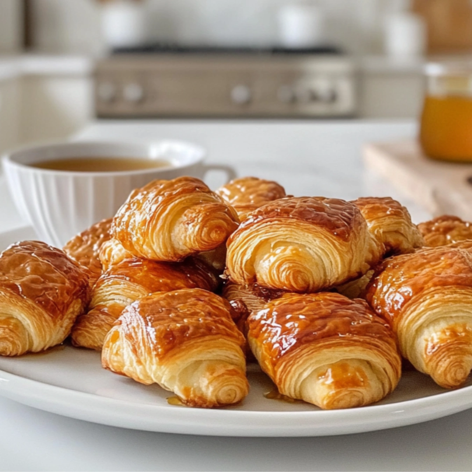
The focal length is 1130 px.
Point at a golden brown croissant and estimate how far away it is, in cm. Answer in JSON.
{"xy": [326, 350], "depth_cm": 59.3}
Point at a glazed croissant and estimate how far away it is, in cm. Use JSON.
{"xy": [301, 245], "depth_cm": 63.3}
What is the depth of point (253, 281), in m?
0.638
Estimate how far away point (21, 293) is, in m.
0.633
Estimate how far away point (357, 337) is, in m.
0.594
